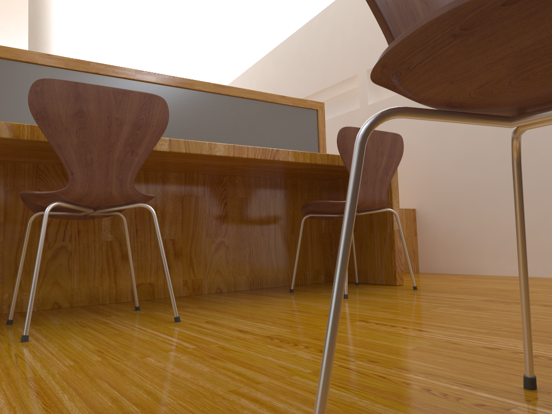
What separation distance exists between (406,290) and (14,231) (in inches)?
62.7

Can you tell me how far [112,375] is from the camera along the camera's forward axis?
86 cm

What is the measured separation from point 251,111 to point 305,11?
2296mm

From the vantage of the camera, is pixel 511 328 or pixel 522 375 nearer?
pixel 522 375

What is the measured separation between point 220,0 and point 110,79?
397 cm

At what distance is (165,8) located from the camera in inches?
231

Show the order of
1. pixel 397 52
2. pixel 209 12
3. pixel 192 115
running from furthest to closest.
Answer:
pixel 209 12
pixel 192 115
pixel 397 52

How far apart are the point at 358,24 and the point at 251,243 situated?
2124mm

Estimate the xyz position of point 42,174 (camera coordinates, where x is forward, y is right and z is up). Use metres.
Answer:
(1.87, -0.91, 0.13)

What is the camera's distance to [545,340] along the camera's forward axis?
3.32ft

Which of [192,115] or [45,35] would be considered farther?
[45,35]

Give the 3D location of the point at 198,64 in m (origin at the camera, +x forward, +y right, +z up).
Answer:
(6.22, -1.01, 1.83)

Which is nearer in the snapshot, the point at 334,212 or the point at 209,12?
the point at 334,212

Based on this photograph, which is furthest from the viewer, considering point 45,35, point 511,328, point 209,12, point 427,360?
point 209,12

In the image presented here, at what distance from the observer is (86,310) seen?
1.78 m

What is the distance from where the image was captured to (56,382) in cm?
82

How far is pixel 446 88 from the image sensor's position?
1.45ft

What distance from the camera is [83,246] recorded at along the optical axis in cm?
194

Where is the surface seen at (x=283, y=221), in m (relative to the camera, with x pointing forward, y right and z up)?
(2.50, 0.04, -0.07)

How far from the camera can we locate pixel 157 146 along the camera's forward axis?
167 centimetres

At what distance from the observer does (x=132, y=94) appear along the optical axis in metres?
1.41

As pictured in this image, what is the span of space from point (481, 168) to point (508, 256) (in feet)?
1.71

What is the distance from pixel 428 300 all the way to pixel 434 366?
0.92 metres
